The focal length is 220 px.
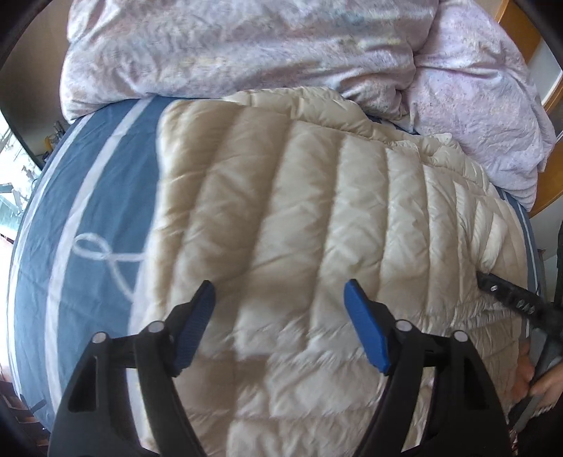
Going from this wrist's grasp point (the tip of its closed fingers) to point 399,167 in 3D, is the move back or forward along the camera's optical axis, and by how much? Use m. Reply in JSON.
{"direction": "forward", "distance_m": 0.040}

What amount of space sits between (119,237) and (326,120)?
0.814 ft

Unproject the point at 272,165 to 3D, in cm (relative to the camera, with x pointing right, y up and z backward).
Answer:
(-0.5, 4.6, -15.3)

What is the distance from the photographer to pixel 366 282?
5.23 inches

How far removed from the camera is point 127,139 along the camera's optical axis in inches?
8.57

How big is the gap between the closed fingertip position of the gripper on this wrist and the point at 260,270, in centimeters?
1.4

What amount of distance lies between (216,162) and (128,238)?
0.12 meters

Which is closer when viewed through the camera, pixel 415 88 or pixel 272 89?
pixel 272 89

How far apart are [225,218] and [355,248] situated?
88 millimetres

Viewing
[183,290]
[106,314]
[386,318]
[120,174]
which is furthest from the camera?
[120,174]

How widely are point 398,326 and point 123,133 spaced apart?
0.35m

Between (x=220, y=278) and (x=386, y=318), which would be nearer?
(x=386, y=318)

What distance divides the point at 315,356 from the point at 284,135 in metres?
0.17

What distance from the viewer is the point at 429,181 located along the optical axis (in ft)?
0.55

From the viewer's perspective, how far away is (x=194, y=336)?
0.263 feet

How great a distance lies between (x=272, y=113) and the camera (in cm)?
17.2

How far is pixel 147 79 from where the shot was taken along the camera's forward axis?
205 millimetres

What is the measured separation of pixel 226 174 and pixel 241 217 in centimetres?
3.4

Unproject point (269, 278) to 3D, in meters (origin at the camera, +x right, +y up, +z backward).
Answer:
(-0.006, -0.030, -0.130)

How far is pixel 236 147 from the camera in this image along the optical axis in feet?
0.49

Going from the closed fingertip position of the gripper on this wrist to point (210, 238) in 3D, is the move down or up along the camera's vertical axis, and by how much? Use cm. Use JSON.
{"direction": "up", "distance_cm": 2.9}

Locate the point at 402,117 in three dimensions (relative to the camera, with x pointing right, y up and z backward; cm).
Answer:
(20.2, 18.4, -27.8)

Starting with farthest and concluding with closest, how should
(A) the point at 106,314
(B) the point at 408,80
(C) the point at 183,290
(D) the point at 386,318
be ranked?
(B) the point at 408,80 → (A) the point at 106,314 → (C) the point at 183,290 → (D) the point at 386,318

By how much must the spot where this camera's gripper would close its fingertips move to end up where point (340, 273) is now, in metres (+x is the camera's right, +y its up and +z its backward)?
(0.040, 0.006, -0.003)

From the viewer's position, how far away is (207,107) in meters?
0.15

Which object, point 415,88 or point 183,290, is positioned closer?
point 183,290

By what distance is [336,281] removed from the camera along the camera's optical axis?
0.436 feet
